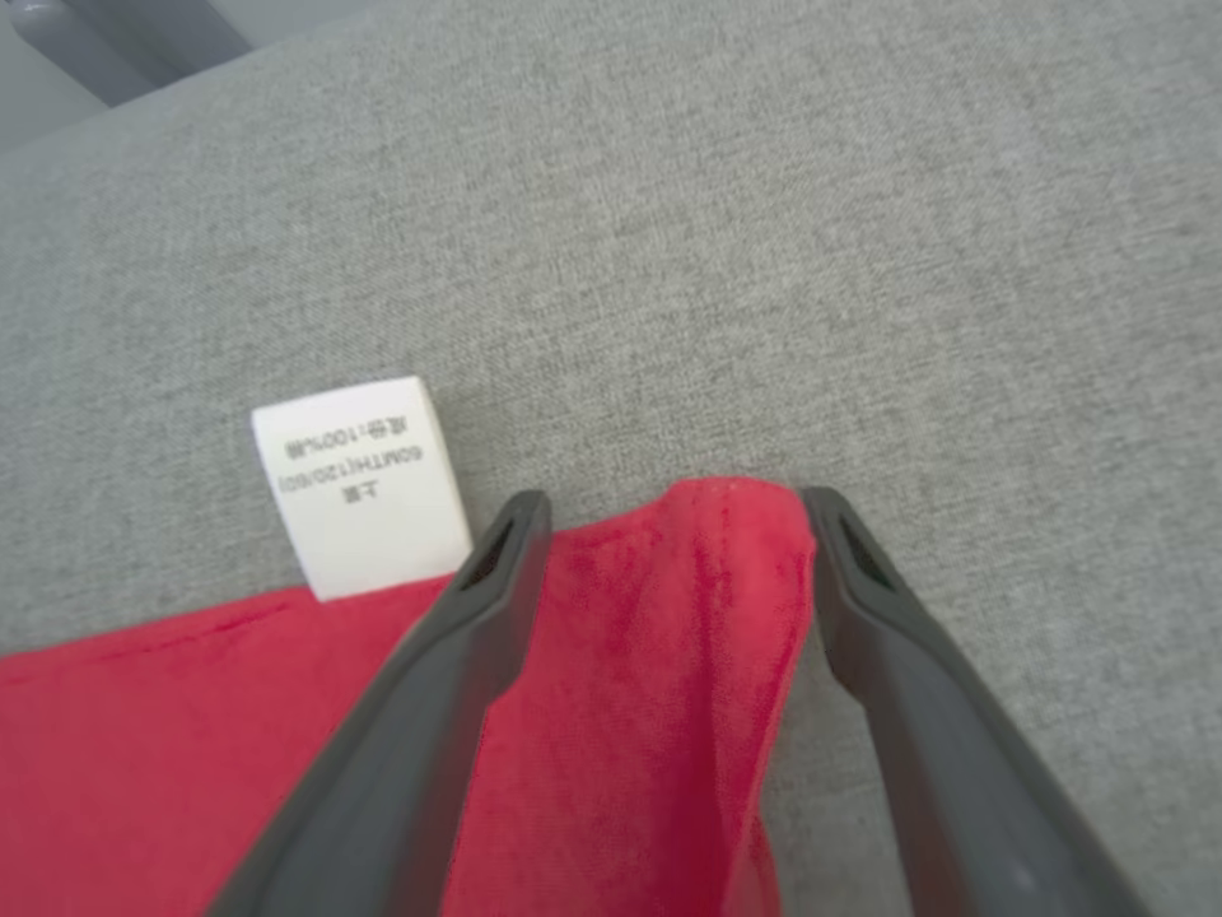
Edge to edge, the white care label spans 26 millimetres.
